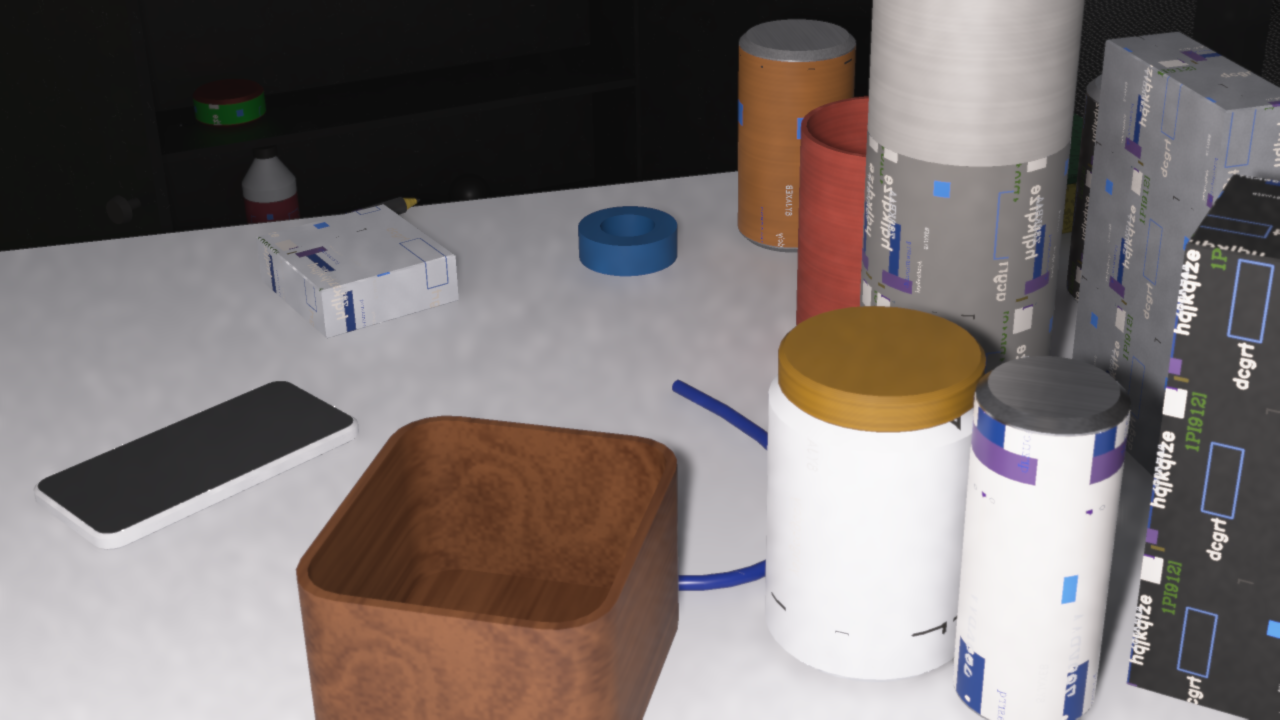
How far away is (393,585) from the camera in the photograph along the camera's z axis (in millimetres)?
726

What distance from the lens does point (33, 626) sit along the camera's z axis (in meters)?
0.74

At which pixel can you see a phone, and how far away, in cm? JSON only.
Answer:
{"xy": [193, 464], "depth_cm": 83.2}

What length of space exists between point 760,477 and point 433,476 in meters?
0.17

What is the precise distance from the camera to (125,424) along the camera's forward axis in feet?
2.90

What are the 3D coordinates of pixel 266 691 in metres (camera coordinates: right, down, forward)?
(-0.145, 0.129, 0.696)

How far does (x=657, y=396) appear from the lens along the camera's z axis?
898mm

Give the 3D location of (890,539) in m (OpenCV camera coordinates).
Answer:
(0.092, 0.066, 0.656)

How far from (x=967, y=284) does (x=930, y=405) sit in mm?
150

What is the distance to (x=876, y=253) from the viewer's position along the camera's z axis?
0.80 m

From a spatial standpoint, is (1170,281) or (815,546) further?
(1170,281)

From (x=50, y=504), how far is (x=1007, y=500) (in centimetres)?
43.4

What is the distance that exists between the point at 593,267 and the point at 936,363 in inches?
15.79

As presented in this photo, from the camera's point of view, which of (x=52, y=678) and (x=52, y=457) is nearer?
(x=52, y=678)

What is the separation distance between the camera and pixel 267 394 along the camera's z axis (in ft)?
2.92

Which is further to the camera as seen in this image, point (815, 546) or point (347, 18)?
point (347, 18)

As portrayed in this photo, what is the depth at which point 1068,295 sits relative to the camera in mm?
990

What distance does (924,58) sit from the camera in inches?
28.94
